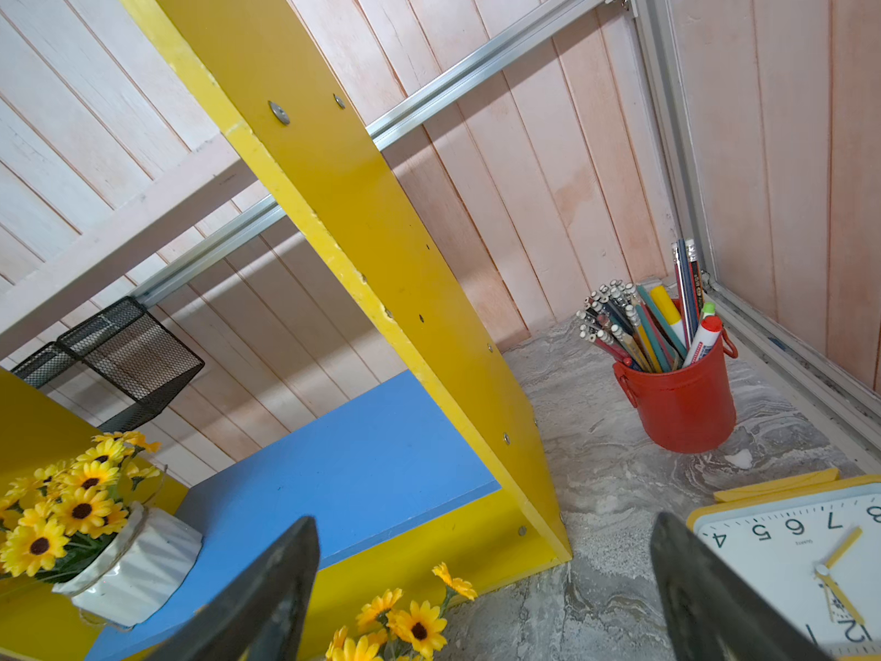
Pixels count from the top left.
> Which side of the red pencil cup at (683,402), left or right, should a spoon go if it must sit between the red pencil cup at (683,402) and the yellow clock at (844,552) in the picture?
Right.
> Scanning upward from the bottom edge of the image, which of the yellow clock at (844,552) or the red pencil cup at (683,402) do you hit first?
The yellow clock.
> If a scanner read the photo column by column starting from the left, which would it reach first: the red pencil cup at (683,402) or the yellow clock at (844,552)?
The red pencil cup.
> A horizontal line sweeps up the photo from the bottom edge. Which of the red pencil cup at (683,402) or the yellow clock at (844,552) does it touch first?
The yellow clock.
